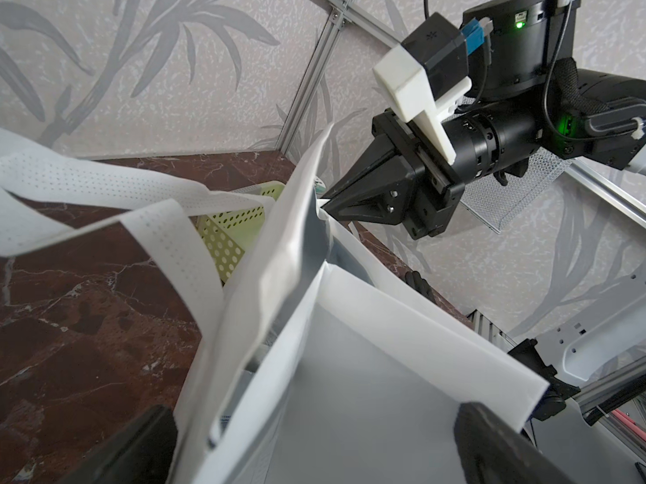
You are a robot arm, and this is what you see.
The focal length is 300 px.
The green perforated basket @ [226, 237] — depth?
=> 400 mm.
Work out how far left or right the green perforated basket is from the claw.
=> Left by 118 mm.
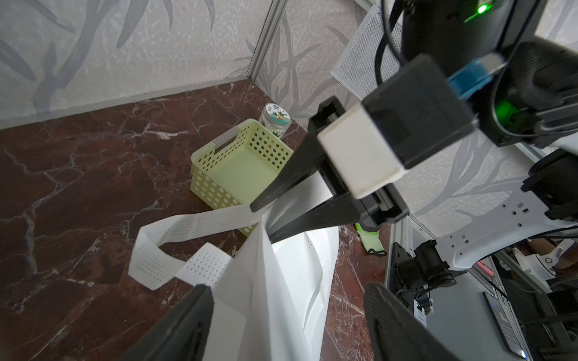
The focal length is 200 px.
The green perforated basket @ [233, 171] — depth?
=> 474 mm.
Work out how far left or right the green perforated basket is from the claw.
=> Left by 126 mm.
